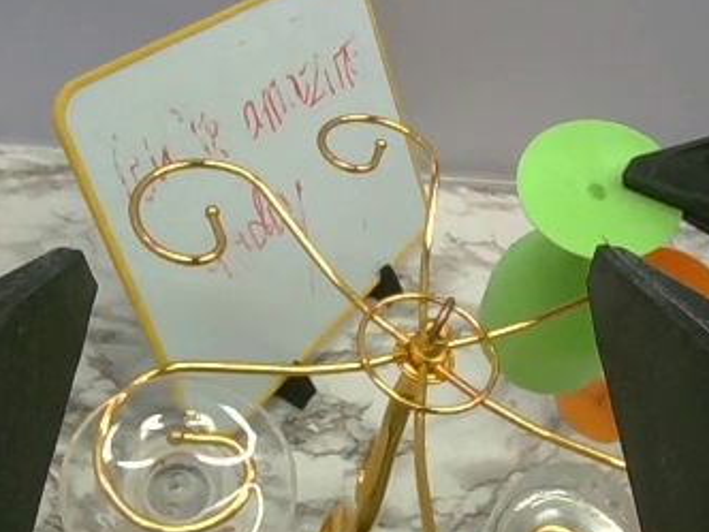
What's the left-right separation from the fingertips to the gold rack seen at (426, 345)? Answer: Right: 0.025 m.
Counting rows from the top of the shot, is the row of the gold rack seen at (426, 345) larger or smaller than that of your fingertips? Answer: Larger.
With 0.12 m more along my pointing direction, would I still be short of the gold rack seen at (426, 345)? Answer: No.
